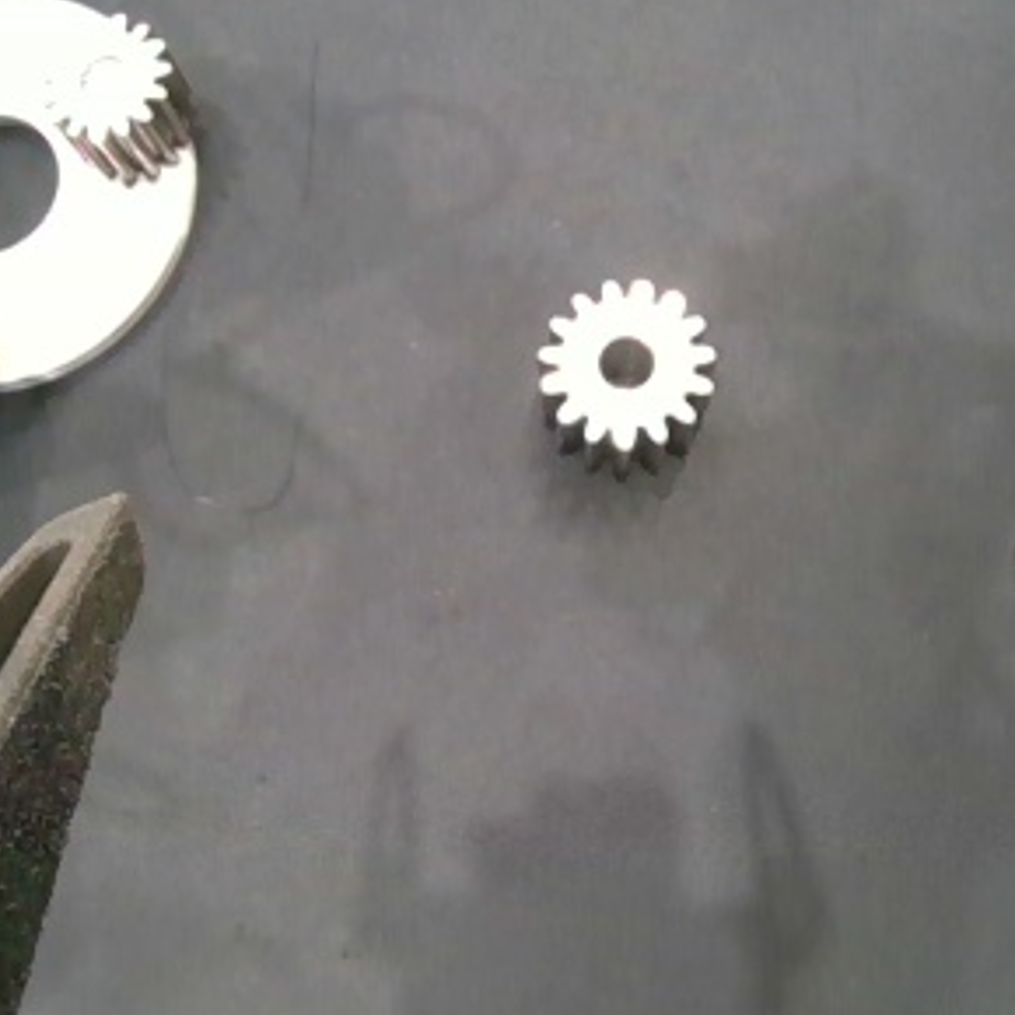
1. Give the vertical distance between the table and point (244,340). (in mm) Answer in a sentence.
Measured up from the table, point (244,340) is at 0 millimetres.
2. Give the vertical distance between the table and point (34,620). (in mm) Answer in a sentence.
Point (34,620) is 242 millimetres above the table.
